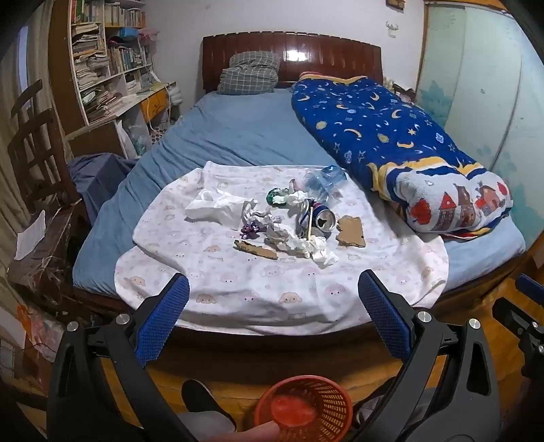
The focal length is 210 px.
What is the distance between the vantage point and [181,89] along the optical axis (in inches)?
68.96

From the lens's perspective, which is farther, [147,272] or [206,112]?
[206,112]

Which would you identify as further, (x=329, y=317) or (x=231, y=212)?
(x=231, y=212)

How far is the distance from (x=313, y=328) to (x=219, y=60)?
7.120 ft

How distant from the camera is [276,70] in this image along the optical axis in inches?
59.98

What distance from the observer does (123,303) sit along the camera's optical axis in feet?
1.124

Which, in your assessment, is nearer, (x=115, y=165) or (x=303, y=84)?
(x=115, y=165)

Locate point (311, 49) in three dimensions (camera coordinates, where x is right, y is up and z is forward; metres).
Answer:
(0.385, 1.613, 1.502)

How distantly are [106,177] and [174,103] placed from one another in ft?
3.960

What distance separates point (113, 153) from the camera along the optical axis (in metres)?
1.002

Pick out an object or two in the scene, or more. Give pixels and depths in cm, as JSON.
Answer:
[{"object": "bed", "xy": [232, 136], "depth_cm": 89.5}, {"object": "crushed can", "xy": [323, 219], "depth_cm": 46.7}, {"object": "white cloth", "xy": [238, 288], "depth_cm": 33.6}]

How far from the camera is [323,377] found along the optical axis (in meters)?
0.430

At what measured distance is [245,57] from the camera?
1.441m

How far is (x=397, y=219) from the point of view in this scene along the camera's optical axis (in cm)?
48.9

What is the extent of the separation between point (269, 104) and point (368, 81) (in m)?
0.959

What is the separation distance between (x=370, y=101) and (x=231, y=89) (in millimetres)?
1056

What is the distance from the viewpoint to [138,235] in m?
0.458

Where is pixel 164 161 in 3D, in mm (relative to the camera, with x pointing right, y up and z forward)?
(-421, 219, 722)
